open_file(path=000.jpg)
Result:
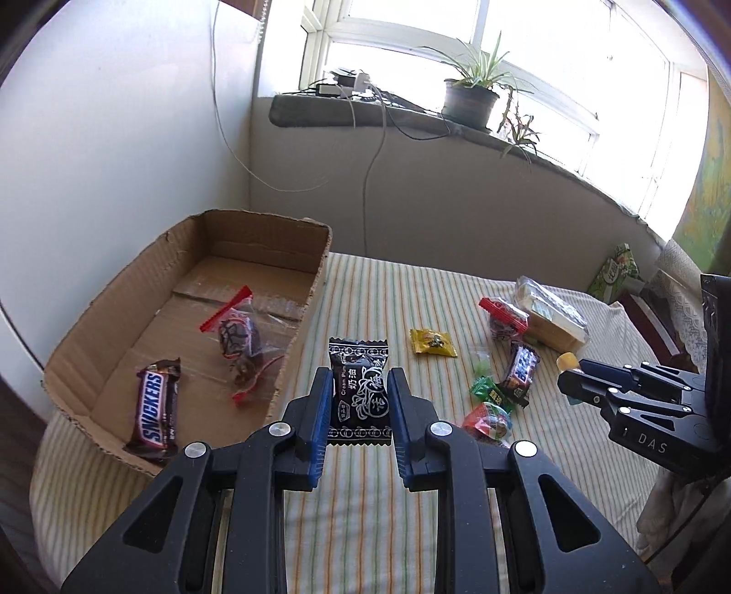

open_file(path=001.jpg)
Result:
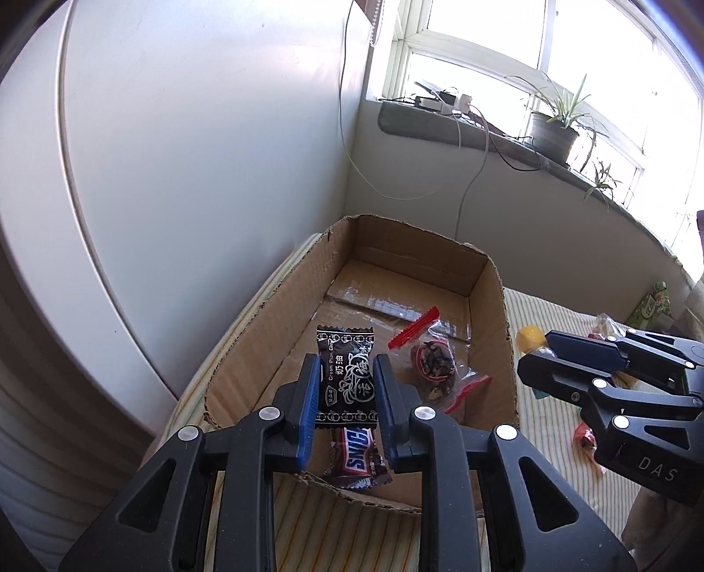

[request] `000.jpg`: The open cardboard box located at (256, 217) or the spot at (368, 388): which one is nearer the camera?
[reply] spot at (368, 388)
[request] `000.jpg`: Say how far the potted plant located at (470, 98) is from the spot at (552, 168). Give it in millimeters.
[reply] 288
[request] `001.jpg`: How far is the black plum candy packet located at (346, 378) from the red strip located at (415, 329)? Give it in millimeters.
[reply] 118
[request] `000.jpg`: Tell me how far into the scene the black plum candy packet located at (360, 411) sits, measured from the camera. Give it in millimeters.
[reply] 109
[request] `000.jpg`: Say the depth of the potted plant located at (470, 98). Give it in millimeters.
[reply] 498
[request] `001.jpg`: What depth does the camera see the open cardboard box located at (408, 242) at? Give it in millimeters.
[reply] 299
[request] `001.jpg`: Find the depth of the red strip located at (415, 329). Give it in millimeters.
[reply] 216
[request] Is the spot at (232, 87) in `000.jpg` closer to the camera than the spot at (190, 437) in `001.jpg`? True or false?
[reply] False
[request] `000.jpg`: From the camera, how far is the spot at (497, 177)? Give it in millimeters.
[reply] 593
